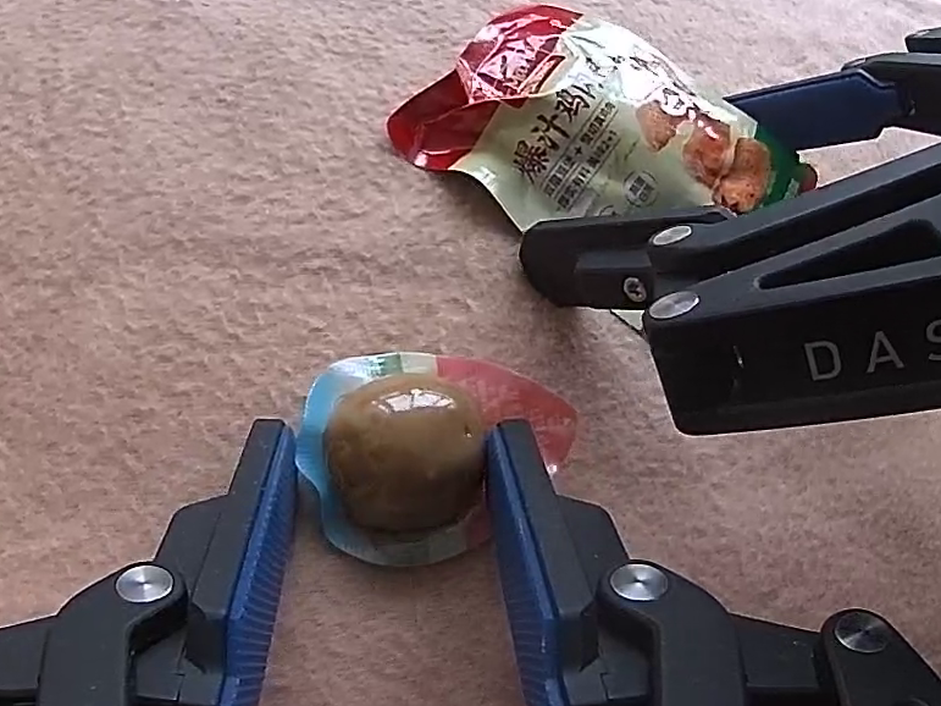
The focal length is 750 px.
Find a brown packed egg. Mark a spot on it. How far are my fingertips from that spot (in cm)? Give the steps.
Where the fingertips would meet: pixel (389, 443), depth ≈ 13.1 cm
Brown packed egg: pixel (408, 436), depth ≈ 11.0 cm
Ahead = object depth - fingertip depth = 11.0 - 13.1 = -2.1 cm
Right of the fingertips ≈ 0.3 cm
Down from the fingertips ≈ -0.7 cm
Distance = sqrt(ahead^2 + right^2 + down^2) = sqrt((-2.1)^2 + 0.3^2 + (-0.7)^2) = 2.2 cm
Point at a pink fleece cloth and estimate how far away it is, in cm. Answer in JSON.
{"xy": [42, 166], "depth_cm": 15.0}
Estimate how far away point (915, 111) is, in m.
0.139
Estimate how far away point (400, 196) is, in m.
0.164
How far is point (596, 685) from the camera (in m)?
0.065
